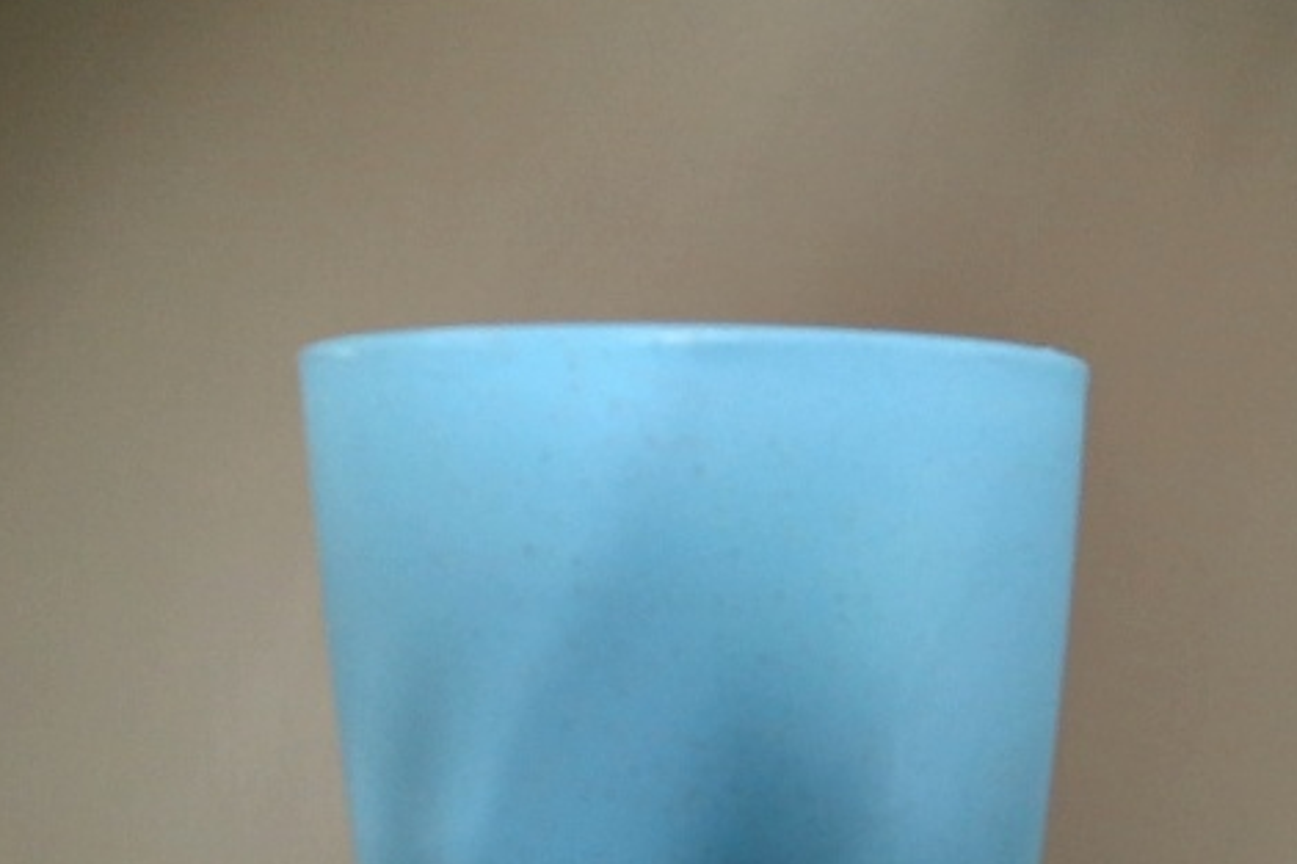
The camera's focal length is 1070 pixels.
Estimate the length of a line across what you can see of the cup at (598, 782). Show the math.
Real span ≈ 6.3 cm
Endpoints: (349, 782), (1047, 782)
Span in the image = 1047 − 349 = 698 px
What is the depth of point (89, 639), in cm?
42.1
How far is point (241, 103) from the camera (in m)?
0.461
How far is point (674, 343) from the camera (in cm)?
7.2
